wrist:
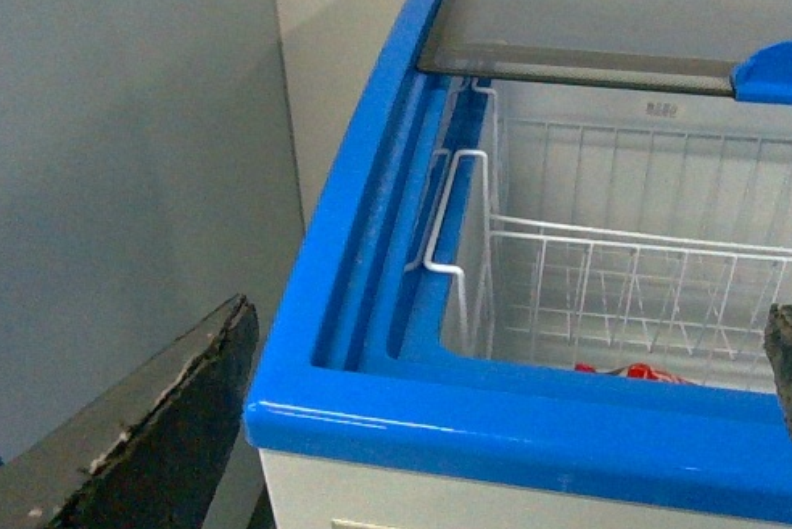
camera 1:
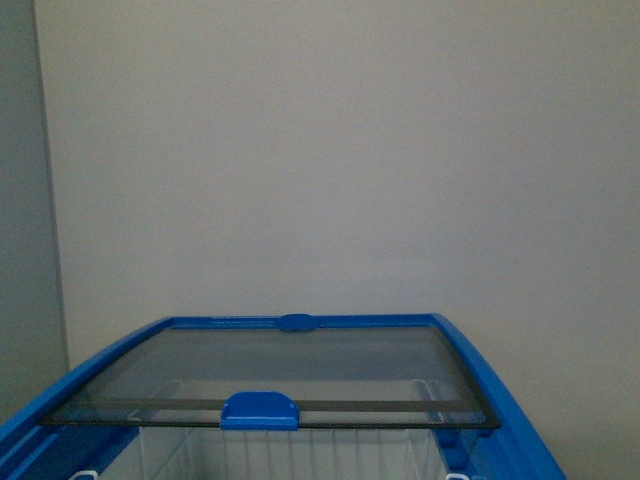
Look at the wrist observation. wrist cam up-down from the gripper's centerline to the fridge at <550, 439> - 116 mm down
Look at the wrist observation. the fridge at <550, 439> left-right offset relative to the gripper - 25 mm to the right
